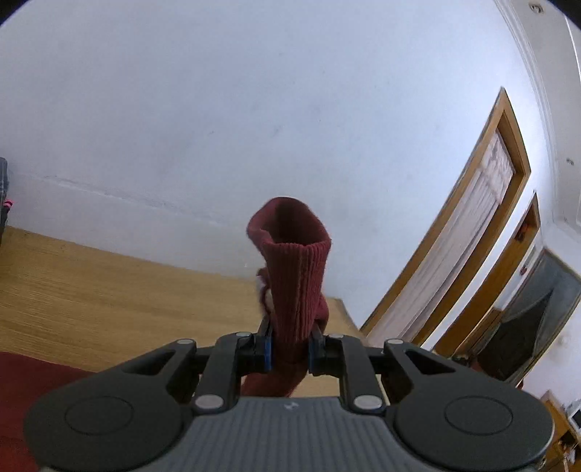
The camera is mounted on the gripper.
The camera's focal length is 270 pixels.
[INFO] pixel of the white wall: (254, 108)
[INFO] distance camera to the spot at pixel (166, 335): 530 mm
